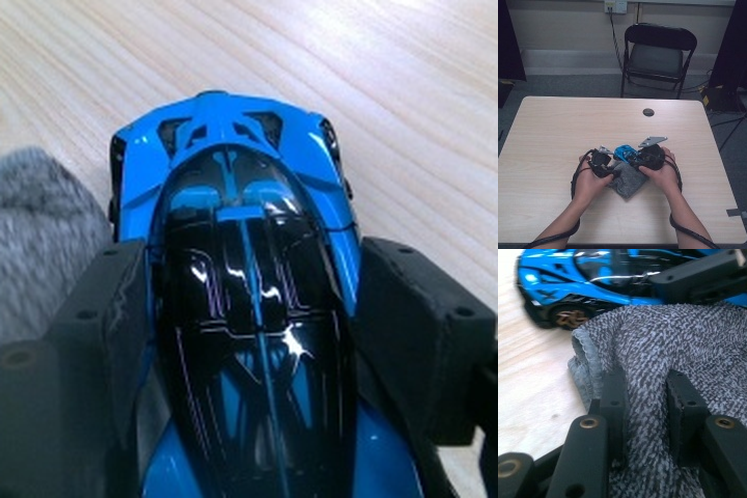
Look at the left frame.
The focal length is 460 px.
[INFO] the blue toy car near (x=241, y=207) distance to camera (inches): 3.8
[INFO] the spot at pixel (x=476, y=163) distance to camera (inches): 6.5
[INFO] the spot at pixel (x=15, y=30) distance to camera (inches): 7.4
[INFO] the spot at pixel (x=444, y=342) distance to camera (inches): 2.7
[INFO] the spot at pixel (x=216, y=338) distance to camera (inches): 3.3
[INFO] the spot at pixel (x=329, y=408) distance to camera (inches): 3.2
